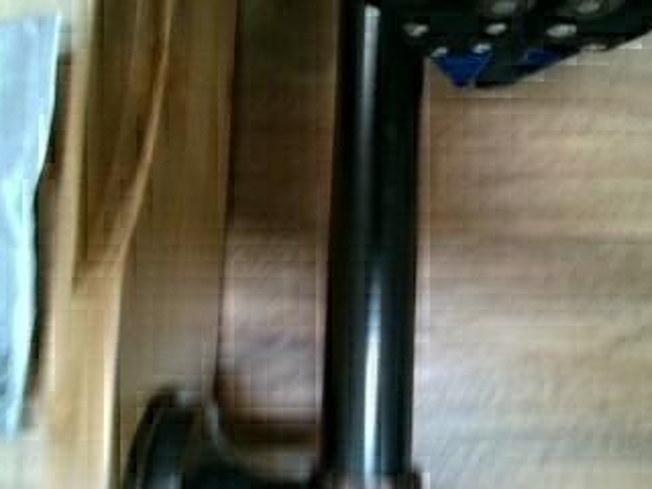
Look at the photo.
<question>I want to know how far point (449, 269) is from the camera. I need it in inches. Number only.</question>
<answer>8.4</answer>
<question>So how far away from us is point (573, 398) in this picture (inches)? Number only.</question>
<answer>8.2</answer>
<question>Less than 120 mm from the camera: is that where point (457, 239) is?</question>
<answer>no</answer>
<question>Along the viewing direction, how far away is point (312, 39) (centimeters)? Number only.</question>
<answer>22.3</answer>
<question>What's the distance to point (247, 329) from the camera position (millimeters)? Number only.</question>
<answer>215</answer>
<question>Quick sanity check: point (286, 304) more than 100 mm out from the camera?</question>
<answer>yes</answer>
